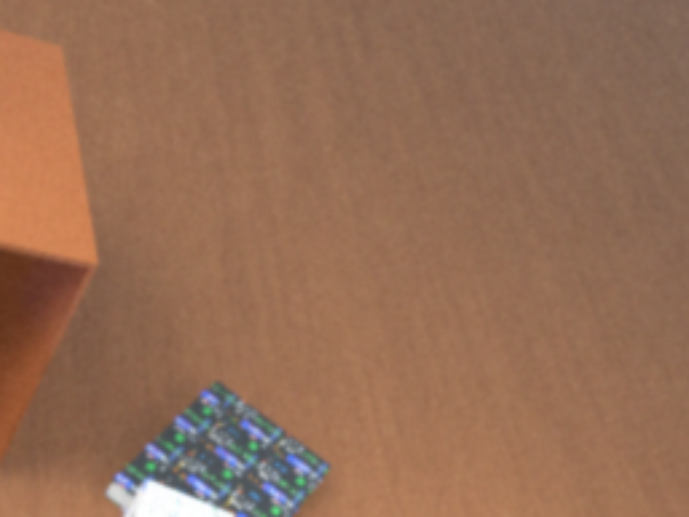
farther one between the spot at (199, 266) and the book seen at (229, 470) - the spot at (199, 266)
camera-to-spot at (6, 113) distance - 1.20 meters
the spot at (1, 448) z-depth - 1.21 meters
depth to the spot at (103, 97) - 1.80 meters
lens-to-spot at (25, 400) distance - 1.18 meters
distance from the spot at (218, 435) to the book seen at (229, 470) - 0.05 meters
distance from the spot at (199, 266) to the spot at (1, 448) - 0.47 meters
